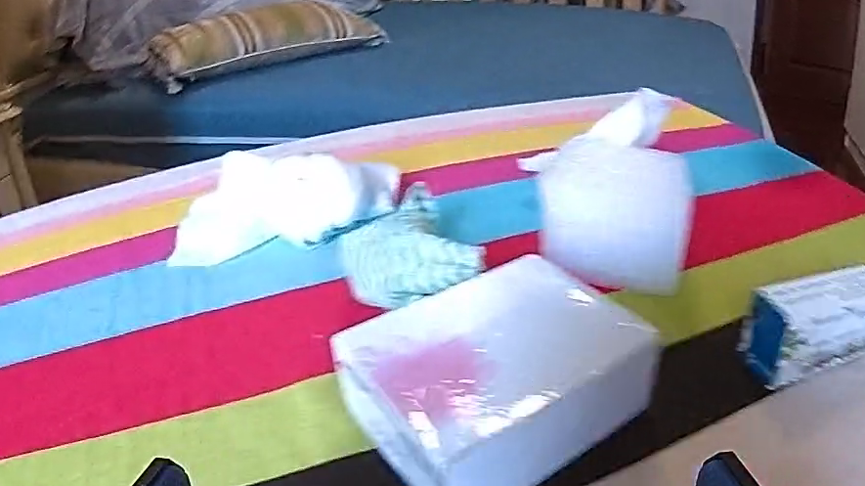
required jaw opening for the white box at <497, 380> - 9.2 cm
camera range to the white box at <497, 380> - 17.8 cm
Distance (the white box at <497, 380>, the blue cover at <448, 58>) - 123.6 cm
the blue cover at <448, 58> depth from viewpoint - 128.2 cm
